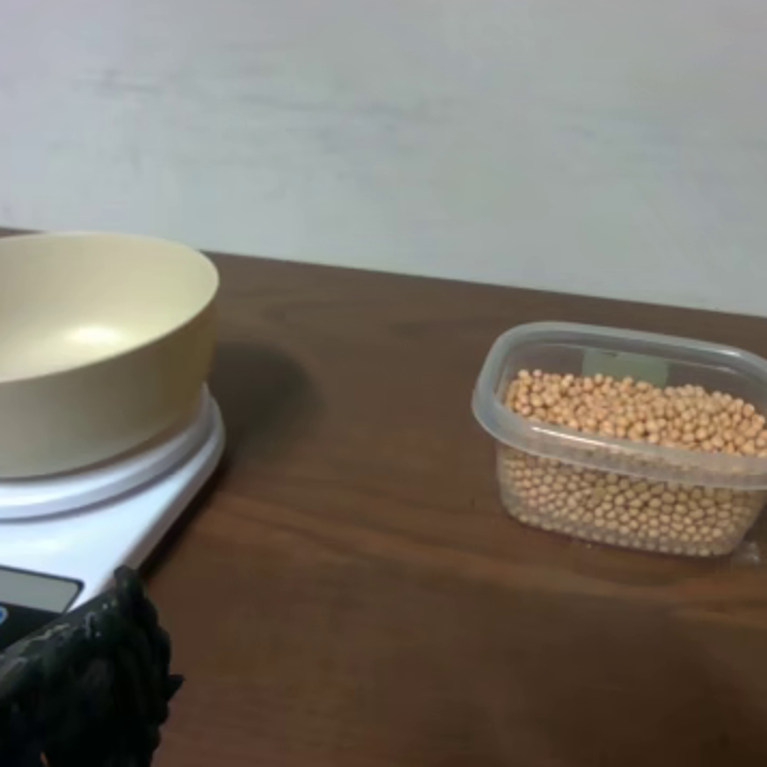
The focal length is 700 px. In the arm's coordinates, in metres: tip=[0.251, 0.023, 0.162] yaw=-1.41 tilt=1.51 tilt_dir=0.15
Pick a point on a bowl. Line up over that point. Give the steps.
Bowl: pixel (11, 351)
Spot straight below the gripper: below the image
Offset right in the image ≈ -0.252 m
Offset up in the image ≈ 0.272 m
Image right, in the arm's axes = (cos(yaw), sin(yaw)) = (cos(-1.41), sin(-1.41)) = (0.160, -0.987)
Image up, in the arm's axes = (-sin(yaw), cos(yaw)) = (0.987, 0.160)
Move = offset right · image right + offset up · image up = -0.252 · (0.160, -0.987) + 0.272 · (0.987, 0.160) = (0.228, 0.292) m
New position = tip + move = (0.251, 0.023) + (0.228, 0.292) = (0.479, 0.315) m
Distance to move = √(0.228² + 0.292²) = 0.370 m
Lined up to begin with (within 0.02 m)? 0.370 ≥ 0.02, so no
